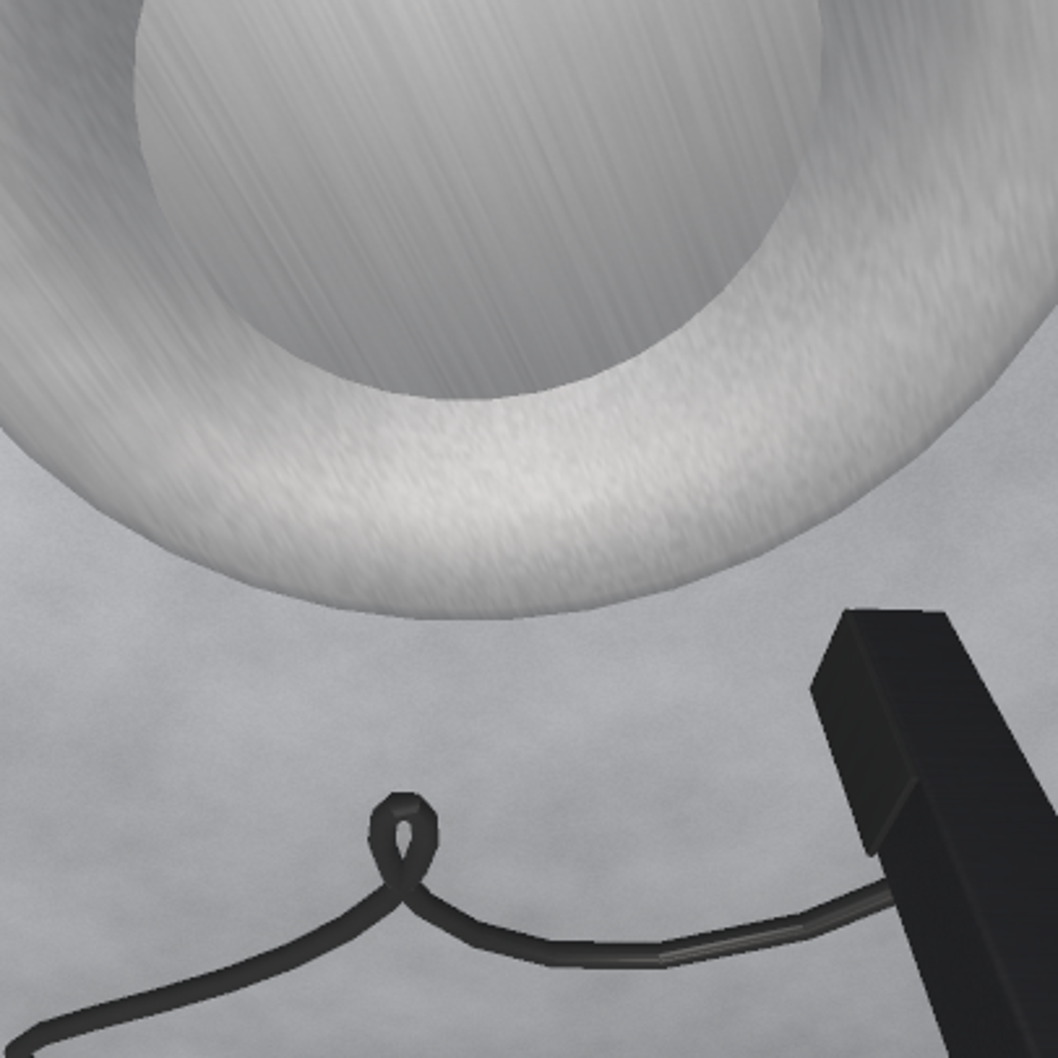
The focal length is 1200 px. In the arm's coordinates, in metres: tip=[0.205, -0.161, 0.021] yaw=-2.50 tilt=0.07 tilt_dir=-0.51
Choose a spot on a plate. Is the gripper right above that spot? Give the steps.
Plate: at (488, 165)
Going straight down, the gripper lands at: (366, 198)
Offset right in the image ≈ 0.018 m
Offset up in the image ≈ 0.006 m
Image right, in the arm's axes = (cos(yaw), sin(yaw)) = (cos(-2.50), sin(-2.50)) = (-0.801, -0.598)
Image up, in the arm's axes = (-sin(yaw), cos(yaw)) = (0.598, -0.801)
Move = offset right × image right + offset up × image up = 0.018 × (-0.801, -0.598) + 0.006 × (0.598, -0.801) = (-0.011, -0.016) m
Target = tip + move = (0.205, -0.161) + (-0.011, -0.016) = (0.194, -0.177) m
Length of the move = √((-0.011)² + (-0.016)²) = 0.019 m
Lined up (within 0.02 m)? 0.019 < 0.02, so yes
